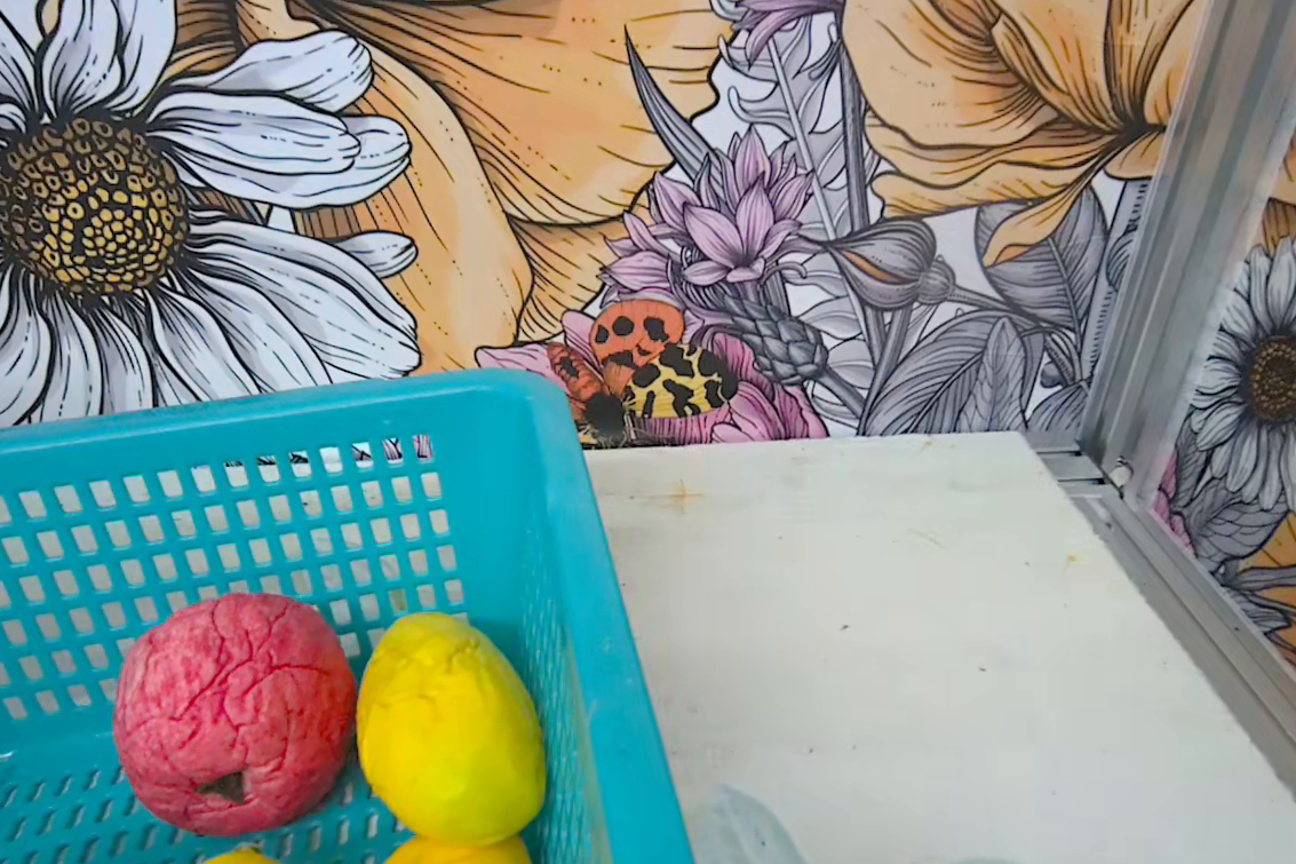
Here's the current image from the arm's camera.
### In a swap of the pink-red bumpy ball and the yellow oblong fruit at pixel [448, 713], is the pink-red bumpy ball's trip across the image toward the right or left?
right

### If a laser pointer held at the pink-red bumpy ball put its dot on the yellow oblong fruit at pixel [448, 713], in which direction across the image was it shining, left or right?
right

